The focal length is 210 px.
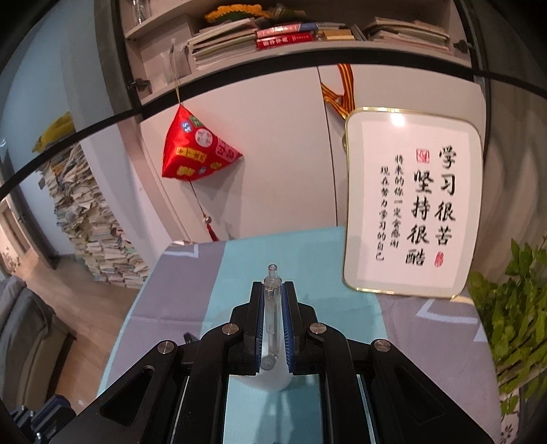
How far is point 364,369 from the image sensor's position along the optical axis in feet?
0.21

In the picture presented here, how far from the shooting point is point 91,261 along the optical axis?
1077 mm

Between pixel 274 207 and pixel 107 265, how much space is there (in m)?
1.19

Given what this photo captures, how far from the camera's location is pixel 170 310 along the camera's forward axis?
1.016 feet

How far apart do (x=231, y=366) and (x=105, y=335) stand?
1.37m

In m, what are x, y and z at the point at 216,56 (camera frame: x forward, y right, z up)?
(0.397, -0.146, 0.466)

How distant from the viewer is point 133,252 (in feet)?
2.91

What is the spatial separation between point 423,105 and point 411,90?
0.169 ft

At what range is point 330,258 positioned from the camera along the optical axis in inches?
13.05

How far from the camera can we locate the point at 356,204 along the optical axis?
0.24m

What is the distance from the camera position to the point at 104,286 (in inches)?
46.67

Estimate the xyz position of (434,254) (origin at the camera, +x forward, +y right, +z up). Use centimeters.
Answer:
(21.0, 20.7, -2.8)

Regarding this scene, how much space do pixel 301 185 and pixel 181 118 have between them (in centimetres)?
35.8

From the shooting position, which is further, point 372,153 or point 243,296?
point 243,296

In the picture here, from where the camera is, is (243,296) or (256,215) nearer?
(243,296)

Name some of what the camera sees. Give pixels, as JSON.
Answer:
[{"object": "clear pen", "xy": [272, 307]}]

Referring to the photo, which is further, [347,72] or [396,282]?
[347,72]

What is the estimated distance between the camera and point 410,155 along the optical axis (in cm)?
19.9
